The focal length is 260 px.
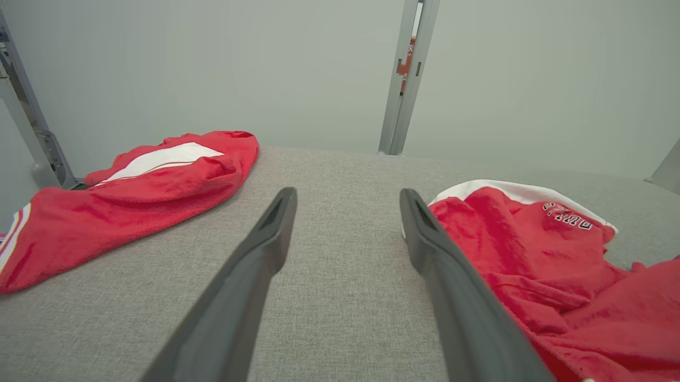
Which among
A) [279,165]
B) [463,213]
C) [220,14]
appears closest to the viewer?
[463,213]

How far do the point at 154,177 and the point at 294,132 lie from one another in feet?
1.627

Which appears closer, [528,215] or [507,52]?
[528,215]

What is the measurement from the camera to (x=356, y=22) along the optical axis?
0.615 m

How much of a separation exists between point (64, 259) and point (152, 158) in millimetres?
152

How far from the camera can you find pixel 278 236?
82mm

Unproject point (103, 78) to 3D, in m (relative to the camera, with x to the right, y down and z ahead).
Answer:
(-0.615, -0.273, 0.650)

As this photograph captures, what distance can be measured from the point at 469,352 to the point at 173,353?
6.1 centimetres

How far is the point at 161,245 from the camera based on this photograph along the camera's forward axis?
24.1 centimetres

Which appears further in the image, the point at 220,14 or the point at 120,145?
the point at 120,145

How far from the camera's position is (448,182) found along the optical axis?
391mm

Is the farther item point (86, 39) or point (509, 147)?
point (509, 147)

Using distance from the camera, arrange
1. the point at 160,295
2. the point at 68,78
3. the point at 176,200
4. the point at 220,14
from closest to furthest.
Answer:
the point at 160,295 → the point at 176,200 → the point at 220,14 → the point at 68,78

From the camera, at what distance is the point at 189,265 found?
22.5 cm

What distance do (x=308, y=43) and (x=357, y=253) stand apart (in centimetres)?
57.1

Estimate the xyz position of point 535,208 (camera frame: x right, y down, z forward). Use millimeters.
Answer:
(231, 30, 299)

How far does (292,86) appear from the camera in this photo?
684mm

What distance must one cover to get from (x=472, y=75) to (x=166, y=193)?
0.742 m

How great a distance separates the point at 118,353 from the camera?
165mm

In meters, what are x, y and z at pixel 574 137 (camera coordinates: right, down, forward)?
(0.732, -0.142, 0.781)

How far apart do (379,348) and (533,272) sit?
0.149 meters

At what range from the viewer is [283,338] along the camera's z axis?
0.602ft

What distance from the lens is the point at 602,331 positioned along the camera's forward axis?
0.595 ft
